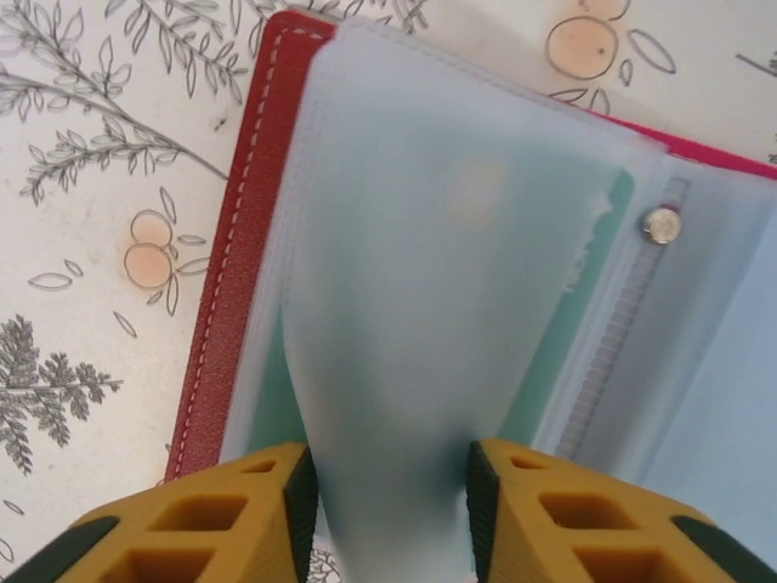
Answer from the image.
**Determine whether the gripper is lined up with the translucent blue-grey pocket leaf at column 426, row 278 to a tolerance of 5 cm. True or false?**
true

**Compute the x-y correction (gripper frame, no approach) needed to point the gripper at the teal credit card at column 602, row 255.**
right 4 cm and up 4 cm

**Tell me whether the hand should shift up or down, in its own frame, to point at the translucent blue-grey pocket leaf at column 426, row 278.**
up

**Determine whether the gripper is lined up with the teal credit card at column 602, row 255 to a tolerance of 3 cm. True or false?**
false

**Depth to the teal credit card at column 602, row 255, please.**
~9 cm

